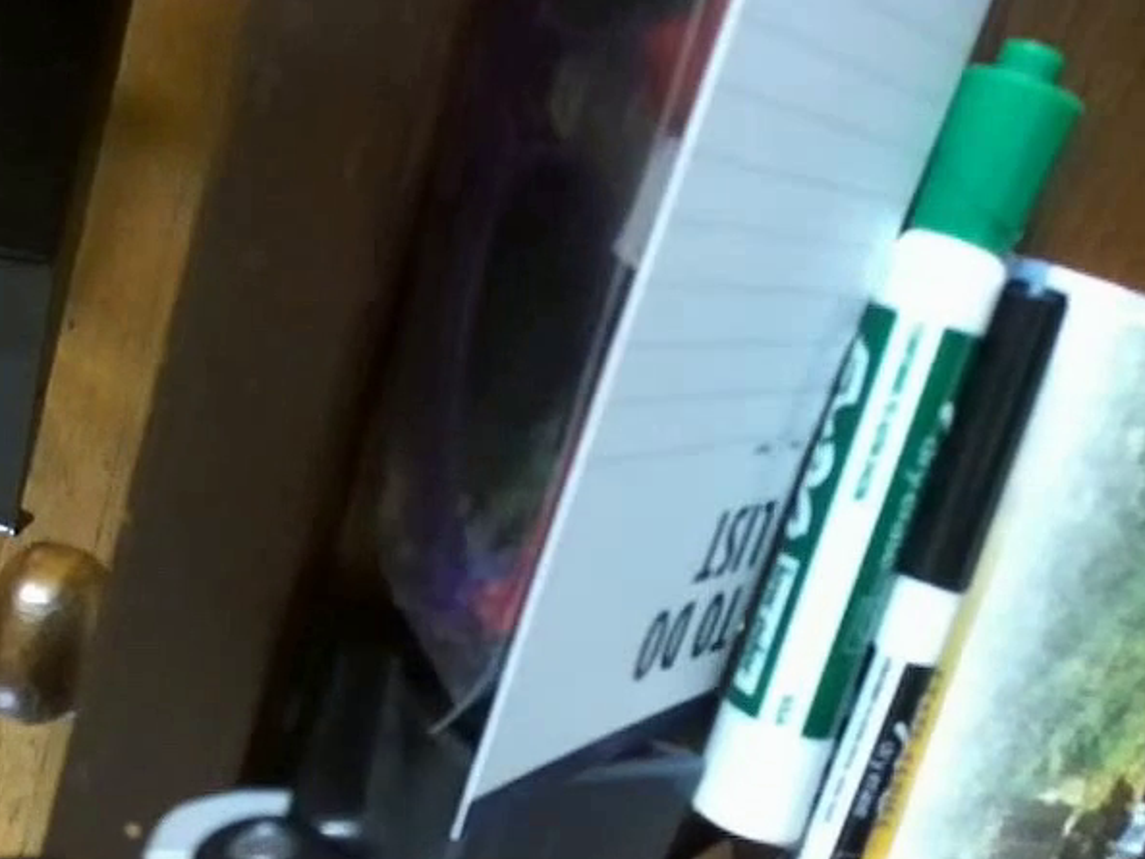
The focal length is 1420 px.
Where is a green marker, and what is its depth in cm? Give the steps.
Pixel: (1008, 120)
Endpoints: (732, 831), (1035, 44)
Size in pixels = sqrt((1035 - 732)^2 + (831 - 44)^2) = 843 px
Physical size ≈ 12.1 cm
Distance from the camera = focal length * physical size / size in pixels = 1420 * 12.1 / 843 = 20.4 cm
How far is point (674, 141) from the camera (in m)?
0.156
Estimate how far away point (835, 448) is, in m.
0.207
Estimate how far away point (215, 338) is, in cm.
14.7
